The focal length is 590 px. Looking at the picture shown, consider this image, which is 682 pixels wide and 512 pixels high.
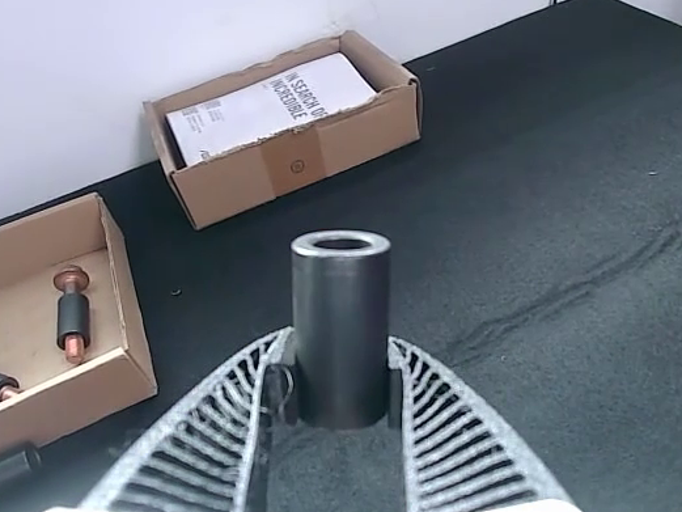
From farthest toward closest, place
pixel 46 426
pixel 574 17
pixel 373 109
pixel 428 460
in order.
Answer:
pixel 574 17 > pixel 373 109 > pixel 46 426 > pixel 428 460

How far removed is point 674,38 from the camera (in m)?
0.47

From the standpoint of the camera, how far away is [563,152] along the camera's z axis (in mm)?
408

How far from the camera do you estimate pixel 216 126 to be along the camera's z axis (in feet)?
1.53

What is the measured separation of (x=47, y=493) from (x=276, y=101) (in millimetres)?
313

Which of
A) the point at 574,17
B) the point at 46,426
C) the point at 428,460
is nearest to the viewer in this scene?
the point at 428,460

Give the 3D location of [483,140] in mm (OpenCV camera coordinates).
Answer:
(105, -85, 436)

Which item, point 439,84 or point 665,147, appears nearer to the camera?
point 665,147

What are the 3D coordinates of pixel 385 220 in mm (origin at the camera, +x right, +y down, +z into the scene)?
(30, -24, 400)

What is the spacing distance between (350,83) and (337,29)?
0.08 m

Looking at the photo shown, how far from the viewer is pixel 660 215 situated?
350mm

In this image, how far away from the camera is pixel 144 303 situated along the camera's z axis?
397 mm

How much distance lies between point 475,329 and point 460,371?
0.090ft

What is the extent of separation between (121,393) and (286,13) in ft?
1.09

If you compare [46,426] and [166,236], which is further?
[166,236]

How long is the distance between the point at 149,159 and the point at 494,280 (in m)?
0.33

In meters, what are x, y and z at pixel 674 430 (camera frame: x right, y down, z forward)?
(0.149, 0.078, 0.264)

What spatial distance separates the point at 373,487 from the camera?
27.6cm

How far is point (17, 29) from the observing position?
43.1 cm

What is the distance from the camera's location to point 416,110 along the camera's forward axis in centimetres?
44.1

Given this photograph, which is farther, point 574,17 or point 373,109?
point 574,17

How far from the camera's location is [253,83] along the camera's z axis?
51.0 centimetres

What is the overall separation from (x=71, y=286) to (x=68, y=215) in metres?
0.05
